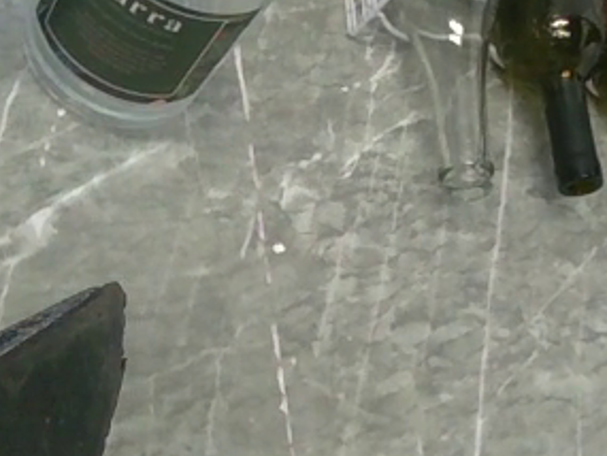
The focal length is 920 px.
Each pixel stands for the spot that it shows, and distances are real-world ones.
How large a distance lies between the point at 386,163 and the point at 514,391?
0.512 ft

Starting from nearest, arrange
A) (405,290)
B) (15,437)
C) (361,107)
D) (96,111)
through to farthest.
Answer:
(15,437) → (96,111) → (405,290) → (361,107)

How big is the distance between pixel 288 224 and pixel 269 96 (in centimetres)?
7.9

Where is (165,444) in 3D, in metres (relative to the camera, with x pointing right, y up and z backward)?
(-0.061, -0.098, -0.430)

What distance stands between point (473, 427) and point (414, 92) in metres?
0.21

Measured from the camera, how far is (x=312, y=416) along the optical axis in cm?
47.0

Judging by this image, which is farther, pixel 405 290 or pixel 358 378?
pixel 405 290

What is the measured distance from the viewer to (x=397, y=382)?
500 mm

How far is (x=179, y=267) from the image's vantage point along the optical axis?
0.47 metres

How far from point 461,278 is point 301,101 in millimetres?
142

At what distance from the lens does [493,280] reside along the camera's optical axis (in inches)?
22.06

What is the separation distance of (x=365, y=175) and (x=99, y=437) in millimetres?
411

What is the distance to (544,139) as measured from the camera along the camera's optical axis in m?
0.63

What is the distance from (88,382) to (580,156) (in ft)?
1.57

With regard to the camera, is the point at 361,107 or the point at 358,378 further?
the point at 361,107

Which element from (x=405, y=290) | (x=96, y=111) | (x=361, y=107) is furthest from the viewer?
(x=361, y=107)

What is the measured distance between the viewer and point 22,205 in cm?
44.2

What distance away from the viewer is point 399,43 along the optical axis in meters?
0.60

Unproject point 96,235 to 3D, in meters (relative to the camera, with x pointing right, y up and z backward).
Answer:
(-0.096, -0.003, -0.453)

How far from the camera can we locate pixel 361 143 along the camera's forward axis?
21.74 inches

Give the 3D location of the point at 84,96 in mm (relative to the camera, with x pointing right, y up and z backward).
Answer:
(-103, 63, -456)

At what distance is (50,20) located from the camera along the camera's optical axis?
43.4 centimetres

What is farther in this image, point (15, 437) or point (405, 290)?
point (405, 290)
